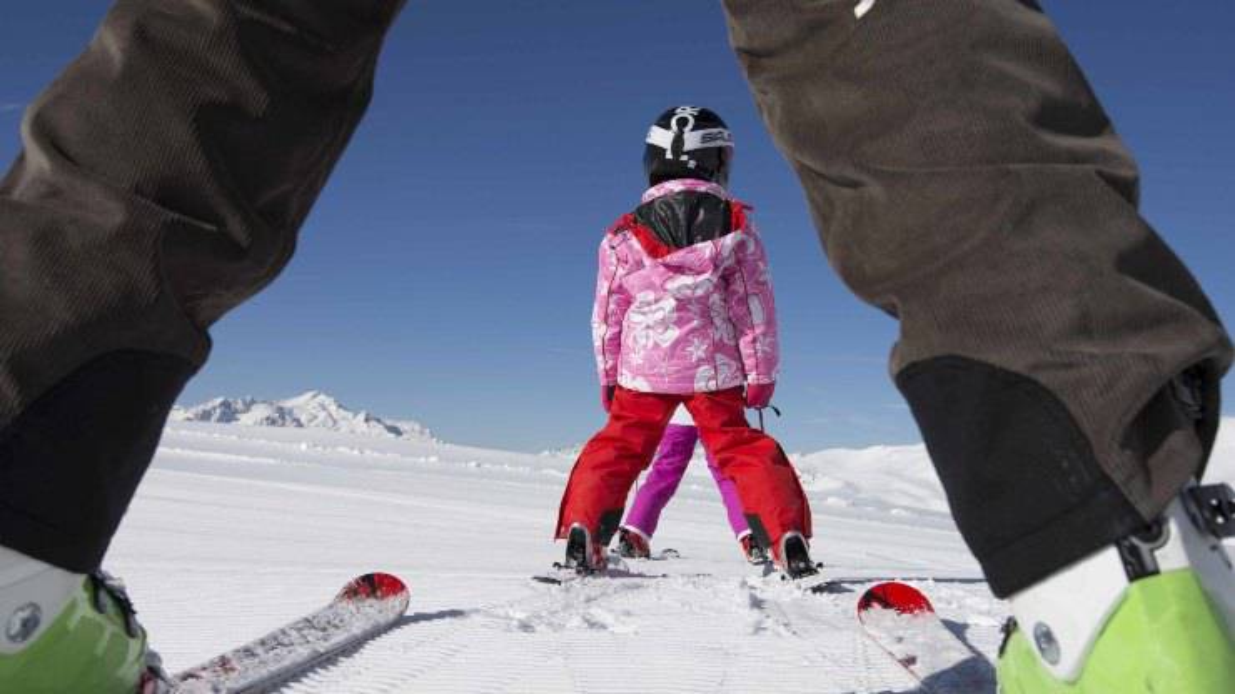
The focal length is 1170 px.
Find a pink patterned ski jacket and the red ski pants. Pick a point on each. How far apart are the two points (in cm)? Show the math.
Pink patterned ski jacket: pixel (685, 306), depth ~ 284.7 cm
Red ski pants: pixel (716, 434), depth ~ 275.4 cm
Difference across the image ~ 31.4 cm
Depth difference = 284.7 - 275.4 = 9.3 cm
Distance = sqrt(difference across the image**2 + depth difference**2) = sqrt(31.4**2 + 9.3**2) = 32.7 cm
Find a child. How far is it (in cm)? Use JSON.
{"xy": [683, 347], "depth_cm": 280.4}
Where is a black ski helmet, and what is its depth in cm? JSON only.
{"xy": [688, 147], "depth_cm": 291.7}
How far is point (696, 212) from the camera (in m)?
2.855
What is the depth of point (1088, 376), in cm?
111.0
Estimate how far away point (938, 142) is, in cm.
114.9
